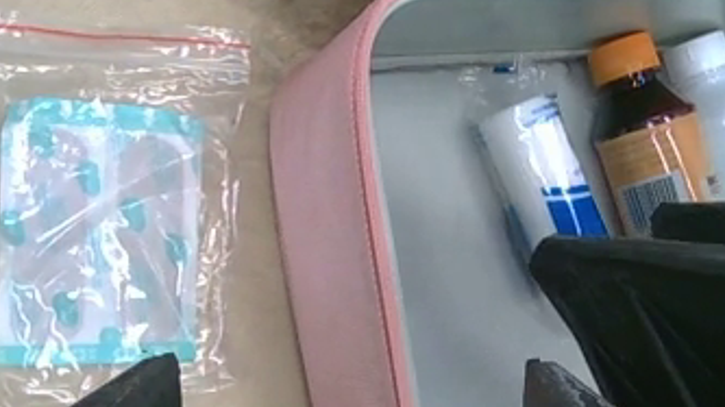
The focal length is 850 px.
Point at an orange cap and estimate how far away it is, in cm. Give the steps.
Location: (628, 55)
Opposite edges: (591, 67), (653, 47)
Size in pixels = √((653 − 591)² + (67 − 47)²) = 65 px
Real size ≈ 2.7 cm
Depth = focal length × real size / size in pixels = 850 × 2.7 / 65 = 35.3 cm
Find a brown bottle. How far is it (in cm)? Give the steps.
Location: (647, 136)
Opposite edges: (597, 148), (696, 114)
Size in pixels = √((696 − 597)² + (148 − 114)²) = 105 px
Real size ≈ 4.4 cm
Depth = focal length × real size / size in pixels = 850 × 4.4 / 105 = 35.6 cm
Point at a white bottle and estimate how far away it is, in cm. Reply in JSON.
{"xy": [699, 66], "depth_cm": 38.0}
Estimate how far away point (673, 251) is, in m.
0.204
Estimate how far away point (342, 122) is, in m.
0.254
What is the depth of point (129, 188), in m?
0.291
